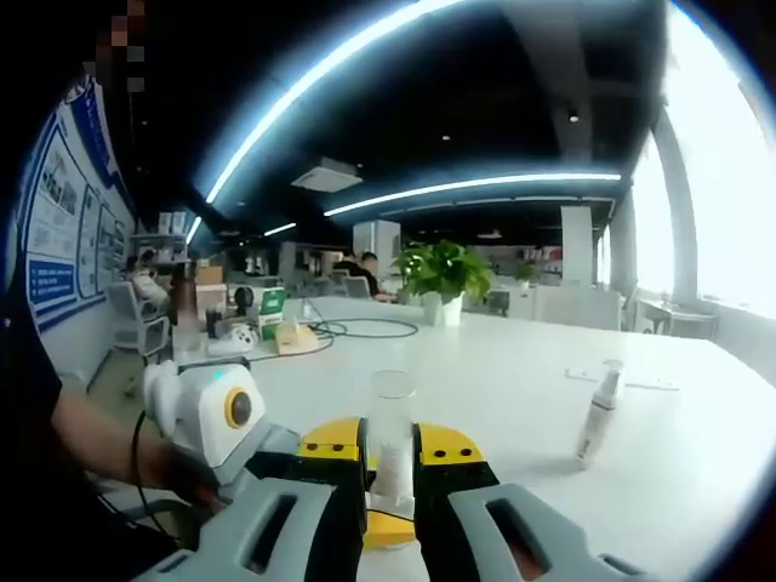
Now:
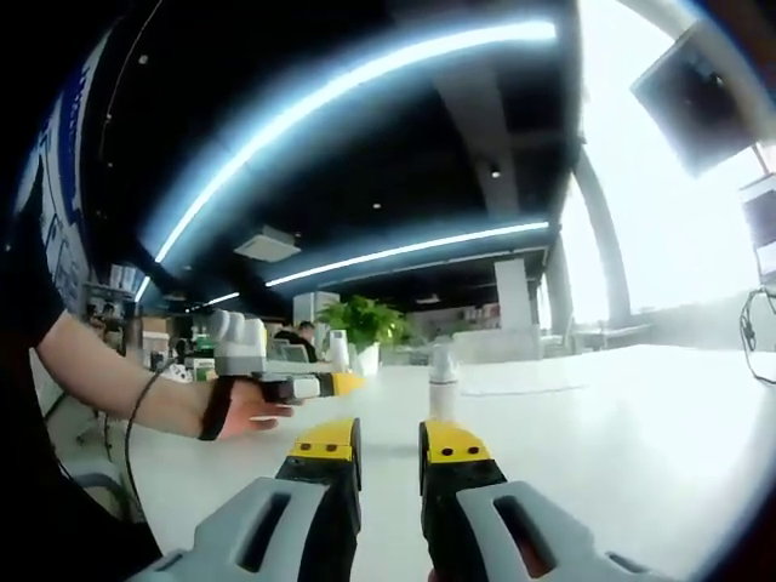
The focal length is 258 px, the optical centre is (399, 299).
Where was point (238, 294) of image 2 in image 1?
[295, 224]
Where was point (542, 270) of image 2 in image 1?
[607, 222]
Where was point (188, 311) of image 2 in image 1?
[242, 244]
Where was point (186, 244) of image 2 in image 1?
[238, 181]
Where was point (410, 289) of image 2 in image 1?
[472, 223]
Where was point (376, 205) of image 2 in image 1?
[445, 137]
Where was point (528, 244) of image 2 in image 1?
[597, 193]
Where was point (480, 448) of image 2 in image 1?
on the gripper
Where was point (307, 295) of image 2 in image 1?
[367, 224]
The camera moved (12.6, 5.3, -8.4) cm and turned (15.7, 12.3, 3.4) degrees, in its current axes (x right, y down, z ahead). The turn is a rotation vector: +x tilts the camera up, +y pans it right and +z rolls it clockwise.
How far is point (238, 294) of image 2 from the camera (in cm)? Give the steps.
In image 1: (295, 224)
Lens distortion: too large to triangulate
Depth by eye ≈ 534.8 cm
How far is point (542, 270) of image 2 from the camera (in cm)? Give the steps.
In image 1: (607, 222)
Lens distortion: too large to triangulate
Depth by eye ≈ 536.3 cm
